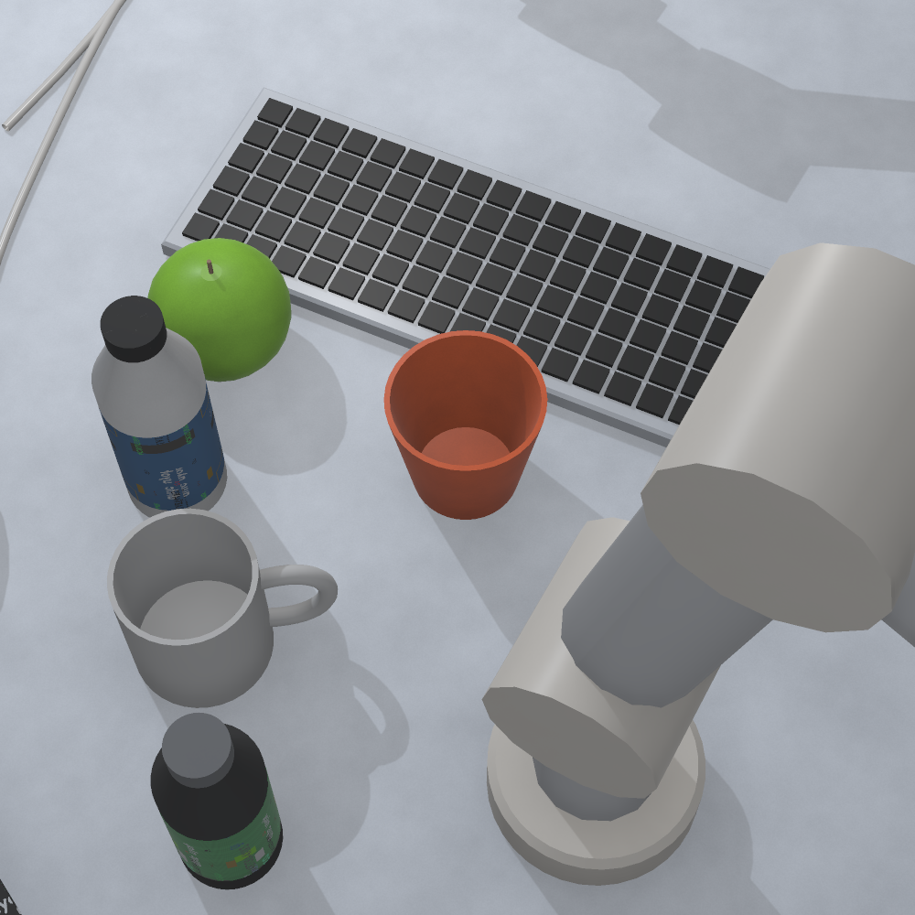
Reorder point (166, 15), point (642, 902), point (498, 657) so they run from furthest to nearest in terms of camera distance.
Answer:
point (166, 15) → point (498, 657) → point (642, 902)

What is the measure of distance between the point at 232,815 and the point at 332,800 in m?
0.111

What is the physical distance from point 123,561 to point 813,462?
18.68 inches

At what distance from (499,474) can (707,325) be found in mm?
179

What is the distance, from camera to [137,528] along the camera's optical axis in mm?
902

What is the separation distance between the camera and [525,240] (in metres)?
1.065

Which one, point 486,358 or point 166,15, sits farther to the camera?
point 166,15

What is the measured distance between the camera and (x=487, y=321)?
40.98 inches

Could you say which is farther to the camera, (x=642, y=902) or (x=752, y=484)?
(x=642, y=902)

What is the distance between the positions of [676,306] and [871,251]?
1.616 feet

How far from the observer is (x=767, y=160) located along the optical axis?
1114 mm

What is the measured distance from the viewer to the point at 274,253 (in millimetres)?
1064

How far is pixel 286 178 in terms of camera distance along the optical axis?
3.579 ft

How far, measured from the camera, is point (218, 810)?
810mm

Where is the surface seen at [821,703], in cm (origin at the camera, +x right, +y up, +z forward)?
(18.7, -12.7, 94.3)

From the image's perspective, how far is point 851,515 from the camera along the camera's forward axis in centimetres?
51.2

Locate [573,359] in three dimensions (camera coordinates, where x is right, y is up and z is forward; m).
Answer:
(0.065, 0.055, 1.025)
